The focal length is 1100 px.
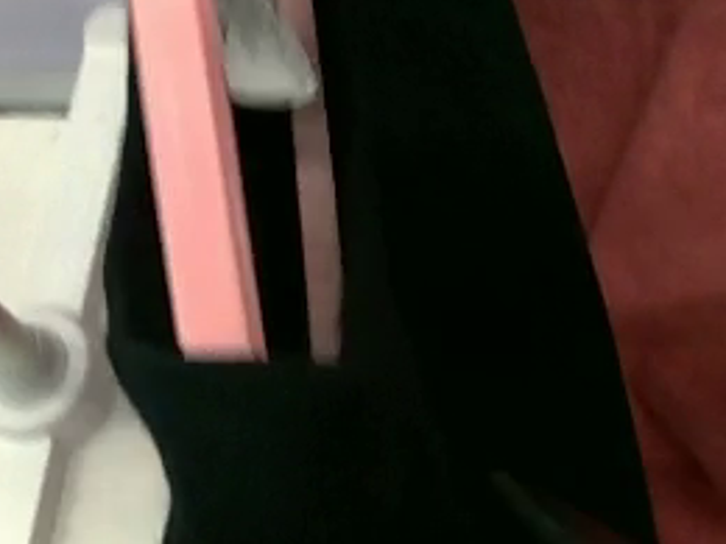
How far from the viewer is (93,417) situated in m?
0.451

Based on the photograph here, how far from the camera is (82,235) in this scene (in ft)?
1.573

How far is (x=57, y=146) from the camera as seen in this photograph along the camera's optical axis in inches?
20.85

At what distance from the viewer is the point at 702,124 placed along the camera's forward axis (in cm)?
32.0

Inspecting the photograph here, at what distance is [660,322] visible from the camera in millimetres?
335

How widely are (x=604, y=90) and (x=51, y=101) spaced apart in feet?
1.034

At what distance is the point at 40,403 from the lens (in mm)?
437

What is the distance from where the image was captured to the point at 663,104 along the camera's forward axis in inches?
12.96

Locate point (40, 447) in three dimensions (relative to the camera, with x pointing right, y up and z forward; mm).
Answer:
(-132, -72, 436)

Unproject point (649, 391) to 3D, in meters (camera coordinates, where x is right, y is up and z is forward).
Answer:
(0.088, -0.038, 0.353)

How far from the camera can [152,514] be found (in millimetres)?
436

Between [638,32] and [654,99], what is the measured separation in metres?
0.021
